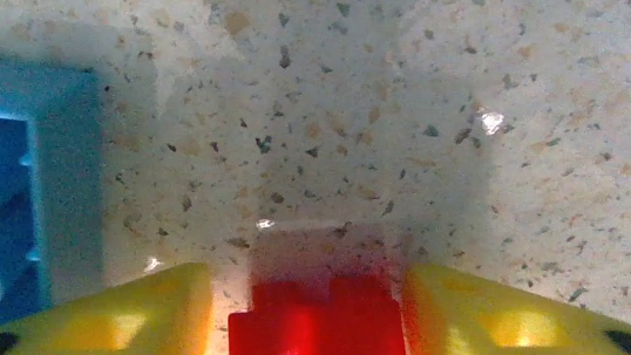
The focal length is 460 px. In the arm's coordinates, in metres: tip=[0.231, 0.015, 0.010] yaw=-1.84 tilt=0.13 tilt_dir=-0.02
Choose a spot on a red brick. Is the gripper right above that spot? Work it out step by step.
Red brick: pixel (320, 345)
Spot straight below the gripper: (306, 285)
Error right in the picture ≈ 0.003 m
Error up in the picture ≈ -0.006 m
Picture right, in the arm's axes = (cos(yaw), sin(yaw)) = (cos(-1.84), sin(-1.84)) = (-0.266, -0.964)
Picture up, in the arm's axes = (-sin(yaw), cos(yaw)) = (0.964, -0.266)
Move = error right · picture right + error up · picture up = 0.003 · (-0.266, -0.964) + (-0.006) · (0.964, -0.266) = (-0.007, -0.001) m
Target = tip + move = (0.231, 0.015) + (-0.007, -0.001) = (0.224, 0.014) m
Length of the move = √((-0.007)² + (-0.001)²) = 0.007 m
Lined up (within 0.02 m)? 0.007 < 0.02, so yes
